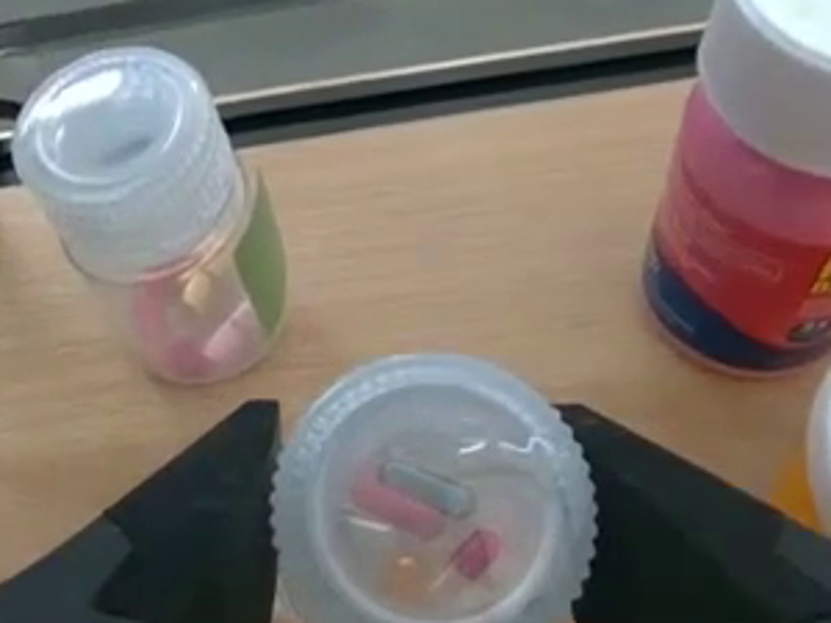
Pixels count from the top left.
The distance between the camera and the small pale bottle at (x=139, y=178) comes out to 13.4 centimeters.
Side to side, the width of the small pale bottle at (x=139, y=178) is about 3.3 centimeters.
